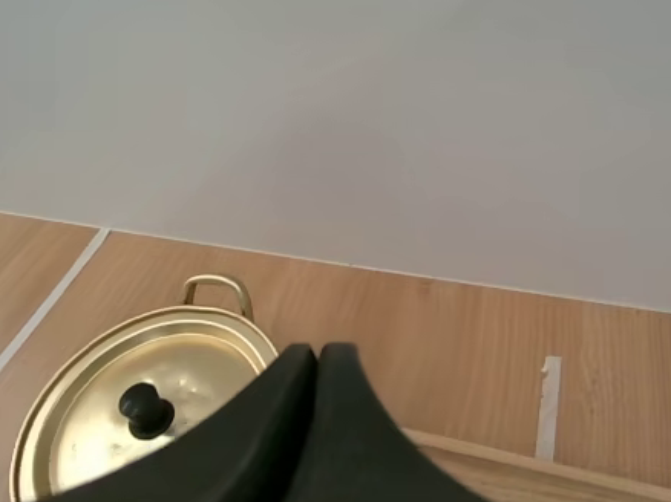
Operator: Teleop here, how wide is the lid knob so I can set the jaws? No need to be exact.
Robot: 33 millimetres
